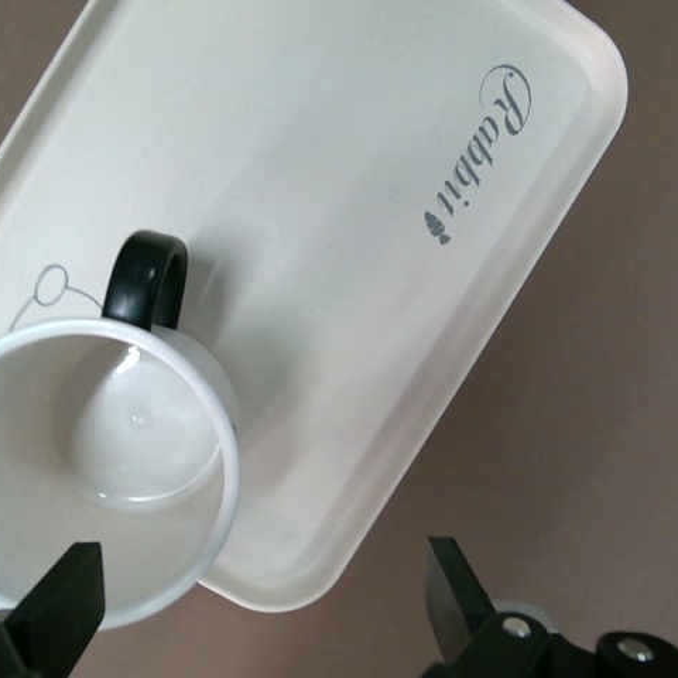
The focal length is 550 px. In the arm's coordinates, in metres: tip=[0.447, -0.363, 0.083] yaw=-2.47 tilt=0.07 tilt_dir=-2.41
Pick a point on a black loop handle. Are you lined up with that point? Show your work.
Black loop handle: at (146, 290)
Spot straight below the gripper: (266, 463)
Offset right in the image ≈ -0.037 m
Offset up in the image ≈ 0.079 m
Image right, in the arm's axes = (cos(yaw), sin(yaw)) = (cos(-2.47), sin(-2.47)) = (-0.783, -0.622)
Image up, in the arm's axes = (-sin(yaw), cos(yaw)) = (0.622, -0.783)
Move = offset right × image right + offset up × image up = -0.037 × (-0.783, -0.622) + 0.079 × (0.622, -0.783) = (0.078, -0.039) m
Target = tip + move = (0.447, -0.363) + (0.078, -0.039) = (0.525, -0.402) m
Distance to move = √(0.078² + (-0.039)²) = 0.087 m
Lined up (within 0.02 m)? 0.087 ≥ 0.02, so no
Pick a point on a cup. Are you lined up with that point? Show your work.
Cup: at (82, 430)
Spot straight below the gripper: (266, 463)
Offset right in the image ≈ -0.082 m
Offset up in the image ≈ 0.019 m
Image right, in the arm's axes = (cos(yaw), sin(yaw)) = (cos(-2.47), sin(-2.47)) = (-0.783, -0.622)
Image up, in the arm's axes = (-sin(yaw), cos(yaw)) = (0.622, -0.783)
Move = offset right × image right + offset up × image up = -0.082 × (-0.783, -0.622) + 0.019 × (0.622, -0.783) = (0.076, 0.036) m
Target = tip + move = (0.447, -0.363) + (0.076, 0.036) = (0.523, -0.327) m
Distance to move = √(0.076² + 0.036²) = 0.084 m
Lined up (within 0.02 m)? 0.084 ≥ 0.02, so no
